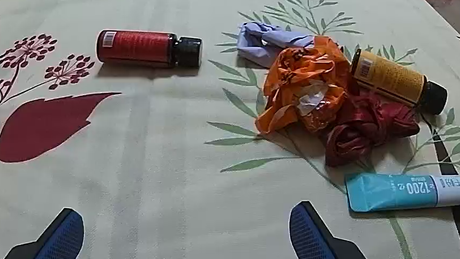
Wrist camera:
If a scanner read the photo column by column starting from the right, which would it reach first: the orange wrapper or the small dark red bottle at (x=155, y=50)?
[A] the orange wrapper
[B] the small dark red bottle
[A]
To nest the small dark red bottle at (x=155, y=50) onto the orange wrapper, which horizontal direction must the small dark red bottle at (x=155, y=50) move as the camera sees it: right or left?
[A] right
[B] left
[A]
